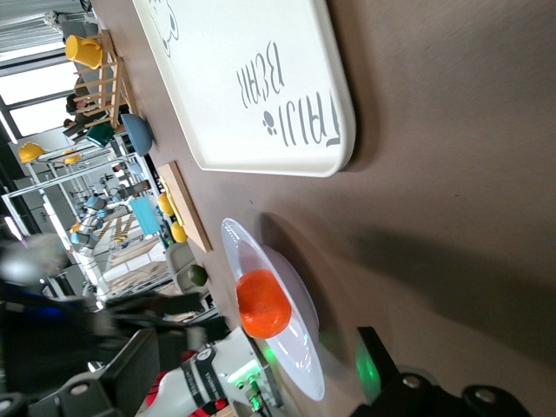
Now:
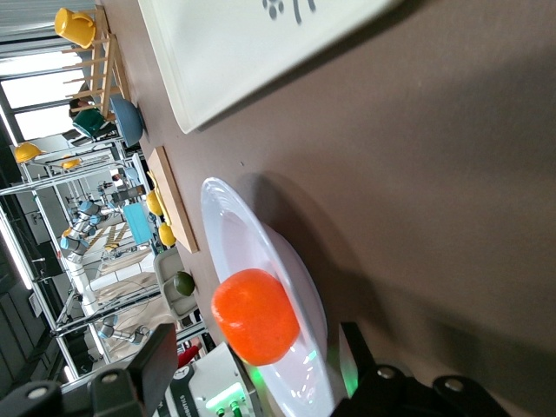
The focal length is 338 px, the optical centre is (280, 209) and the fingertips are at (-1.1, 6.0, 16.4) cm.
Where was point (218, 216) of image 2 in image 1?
[235, 243]
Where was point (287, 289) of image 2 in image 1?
[285, 291]
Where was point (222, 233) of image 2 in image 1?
[238, 253]
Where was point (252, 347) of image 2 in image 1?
[263, 326]
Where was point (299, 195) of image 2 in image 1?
[292, 232]
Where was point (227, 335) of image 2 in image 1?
[243, 320]
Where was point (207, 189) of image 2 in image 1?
[226, 226]
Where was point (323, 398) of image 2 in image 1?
[316, 367]
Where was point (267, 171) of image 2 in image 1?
[270, 212]
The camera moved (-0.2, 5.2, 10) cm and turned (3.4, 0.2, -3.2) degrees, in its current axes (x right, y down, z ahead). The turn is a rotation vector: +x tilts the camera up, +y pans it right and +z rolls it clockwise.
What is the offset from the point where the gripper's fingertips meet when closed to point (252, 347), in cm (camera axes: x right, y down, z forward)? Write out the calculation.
In image 1: (263, 326)
Lens distortion: small
Corrected for the turn = (263, 326) rotated by (-3.4, -0.2, 3.2) degrees = (254, 348)
Shift in x = 254 − 252 = 2 px, too small to triangulate
Depth by eye ≈ 20.9 cm
Right of the camera = (x − centre x) × depth ÷ focal length = (252 − 280) × 20.9 ÷ 338 = -1.7 cm
Down from the camera = (y − centre y) × depth ÷ focal length = (347 − 209) × 20.9 ÷ 338 = 8.5 cm
From the fingertips = (right, down, depth) − fingertips = (-1.7, 8.5, 20.9) − (-1.1, 6.0, 16.4) = (-0.6, 2.5, 4.5) cm
Would closing now pinch that exact spot? no
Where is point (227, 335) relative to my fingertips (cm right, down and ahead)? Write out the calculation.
In image 1: (243, 320)
Lens distortion: small
Corrected for the turn = (243, 320) rotated by (-3.4, -0.2, 3.2) degrees = (234, 340)
Shift in x = 234 − 227 = 7 px, too small to triangulate
Depth by eye ≈ 22.0 cm
Right of the camera = (x − centre x) × depth ÷ focal length = (227 − 280) × 22.0 ÷ 338 = -3.4 cm
Down from the camera = (y − centre y) × depth ÷ focal length = (335 − 209) × 22.0 ÷ 338 = 8.2 cm
From the fingertips = (right, down, depth) − fingertips = (-3.4, 8.2, 22.0) − (-1.1, 6.0, 16.4) = (-2.3, 2.2, 5.6) cm
Would closing now pinch that exact spot? no
